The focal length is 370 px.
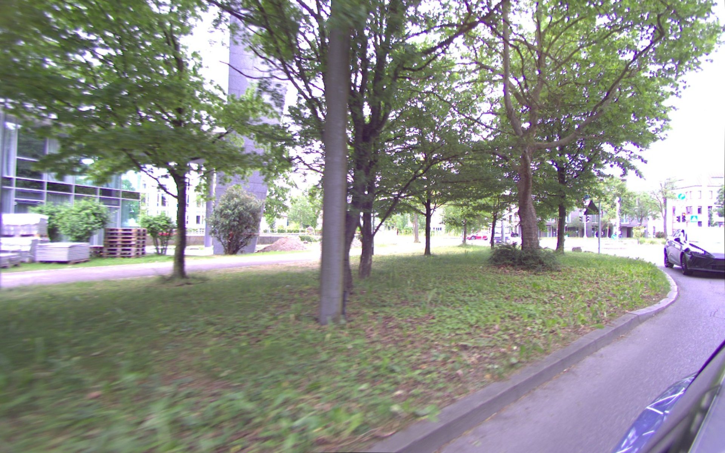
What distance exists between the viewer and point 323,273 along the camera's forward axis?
16.4 ft

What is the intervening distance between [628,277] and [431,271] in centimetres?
487

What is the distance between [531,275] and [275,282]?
6.65 meters

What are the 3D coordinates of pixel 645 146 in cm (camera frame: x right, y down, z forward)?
(1212, -307, 1578)

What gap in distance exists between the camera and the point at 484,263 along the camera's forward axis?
1320cm

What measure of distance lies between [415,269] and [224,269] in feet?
19.9

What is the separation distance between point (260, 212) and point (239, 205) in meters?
3.98

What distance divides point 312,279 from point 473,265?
556 centimetres

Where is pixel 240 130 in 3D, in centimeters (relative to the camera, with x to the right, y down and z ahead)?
(-199, -150, 638)

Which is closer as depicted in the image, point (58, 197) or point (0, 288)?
point (0, 288)

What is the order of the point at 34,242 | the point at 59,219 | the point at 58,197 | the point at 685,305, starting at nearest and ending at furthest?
1. the point at 685,305
2. the point at 34,242
3. the point at 59,219
4. the point at 58,197

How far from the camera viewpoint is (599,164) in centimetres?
1667

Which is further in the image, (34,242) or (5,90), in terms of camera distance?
(34,242)

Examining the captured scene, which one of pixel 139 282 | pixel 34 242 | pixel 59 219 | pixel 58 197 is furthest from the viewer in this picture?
pixel 58 197

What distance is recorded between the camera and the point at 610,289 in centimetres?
793

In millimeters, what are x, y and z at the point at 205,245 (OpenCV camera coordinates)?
(-10866, 1622, 26725)

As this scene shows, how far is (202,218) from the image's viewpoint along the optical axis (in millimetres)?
18238

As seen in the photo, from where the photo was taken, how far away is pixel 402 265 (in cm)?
1301

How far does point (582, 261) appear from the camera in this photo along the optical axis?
44.6 feet

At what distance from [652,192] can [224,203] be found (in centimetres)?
6967

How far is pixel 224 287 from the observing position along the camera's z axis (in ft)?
25.3

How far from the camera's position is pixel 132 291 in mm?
7678

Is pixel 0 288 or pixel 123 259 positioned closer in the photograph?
pixel 0 288
